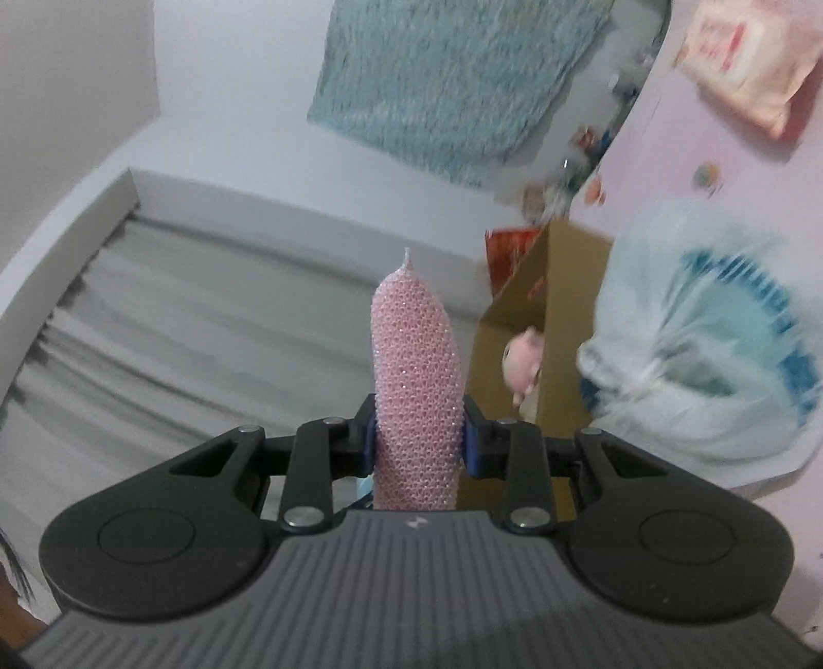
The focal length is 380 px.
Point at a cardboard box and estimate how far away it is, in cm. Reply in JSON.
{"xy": [550, 294], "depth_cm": 39.3}
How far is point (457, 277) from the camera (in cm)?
186.7
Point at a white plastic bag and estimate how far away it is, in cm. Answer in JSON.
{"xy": [698, 365], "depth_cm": 20.7}
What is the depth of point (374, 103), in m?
1.84
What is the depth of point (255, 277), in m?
1.82
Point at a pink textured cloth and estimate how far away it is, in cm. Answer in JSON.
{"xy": [418, 380], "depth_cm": 12.0}
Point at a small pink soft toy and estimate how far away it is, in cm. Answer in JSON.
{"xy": [524, 351], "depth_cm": 56.0}
